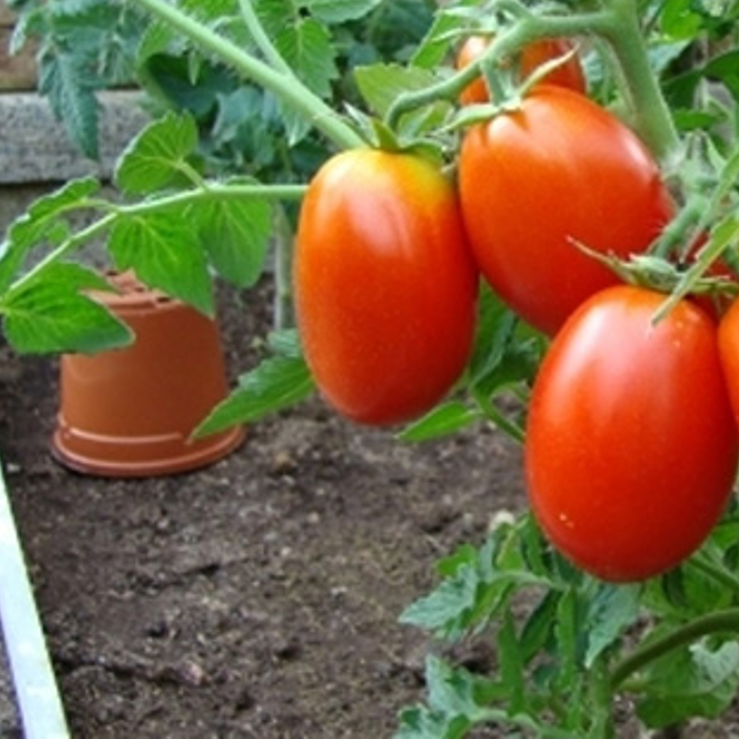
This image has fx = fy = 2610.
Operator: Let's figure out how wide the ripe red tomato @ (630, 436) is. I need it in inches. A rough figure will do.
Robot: Roughly 2in.
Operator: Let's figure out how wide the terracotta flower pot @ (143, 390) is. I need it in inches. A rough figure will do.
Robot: Roughly 4in.
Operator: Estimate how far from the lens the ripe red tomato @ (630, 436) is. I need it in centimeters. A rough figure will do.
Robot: Estimated at 67cm.
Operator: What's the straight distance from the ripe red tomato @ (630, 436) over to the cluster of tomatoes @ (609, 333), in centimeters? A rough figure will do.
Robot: Best guess: 3cm.
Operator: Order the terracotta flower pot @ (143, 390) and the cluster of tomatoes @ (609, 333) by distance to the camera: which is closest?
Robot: The cluster of tomatoes, by the look of it.
